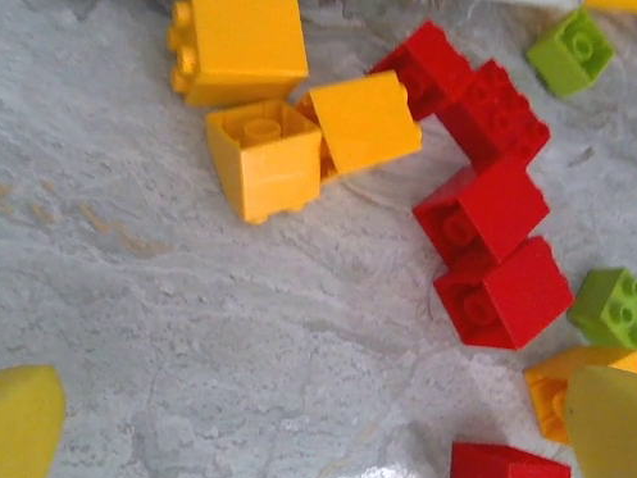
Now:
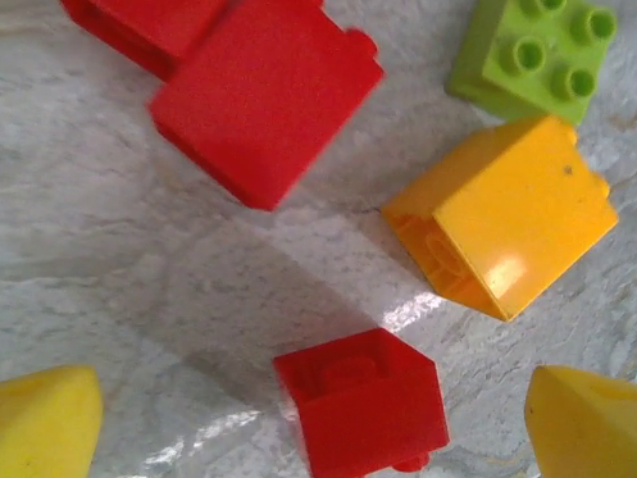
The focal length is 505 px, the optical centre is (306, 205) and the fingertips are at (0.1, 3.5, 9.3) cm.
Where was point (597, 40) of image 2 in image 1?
out of view
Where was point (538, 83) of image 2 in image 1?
[624, 331]
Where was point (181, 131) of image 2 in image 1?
[492, 296]
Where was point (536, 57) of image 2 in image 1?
[629, 317]
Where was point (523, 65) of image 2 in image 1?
[623, 320]
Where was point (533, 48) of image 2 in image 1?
[629, 312]
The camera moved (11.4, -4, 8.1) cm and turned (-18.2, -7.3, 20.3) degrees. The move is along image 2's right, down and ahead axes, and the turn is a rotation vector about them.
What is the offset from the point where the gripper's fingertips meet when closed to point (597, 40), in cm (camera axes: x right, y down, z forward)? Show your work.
Match in image 1: out of view, so can't triangulate
Estimated depth ≈ 12.5 cm
Right of the camera ≈ 7.3 cm
Down from the camera ≈ -4.2 cm
From the fingertips = (right, down, depth) - fingertips = (7.3, -4.2, 12.5) - (0.1, 3.5, 9.3) = (7.2, -7.7, 3.2) cm
If I closed now, would that point be between the fingertips? no
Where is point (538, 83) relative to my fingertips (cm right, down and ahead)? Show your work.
Match in image 1: (624, 331)
Lens distortion: small
Without the rotation = (624, 331) rotated by (18.2, 7.3, -20.3) degrees = (722, 33)
Disparity in x = 722 - 538 = 184 px
Pixels from centre = 722 - 306 = 416 px
Depth = (focal length × move right - pixels from centre × move ahead) / disparity = (505 × 11.4 - 416 × 8.1) / 184 = (5757 - 3369.6) / 184 = 2387.4 / 184 = 13.0 cm
Right of the camera = (x - centre x) × depth / focal length = (538 - 306) × 13.0 / 505 = 6.0 cm
Down from the camera = (y - centre y) × depth / focal length = (83 - 205) × 13.0 / 505 = -3.1 cm
From the fingertips = (right, down, depth) - fingertips = (6.0, -3.1, 13.0) - (0.1, 3.5, 9.3) = (5.9, -6.6, 3.7) cm
If I closed now, would that point be between the fingertips? no
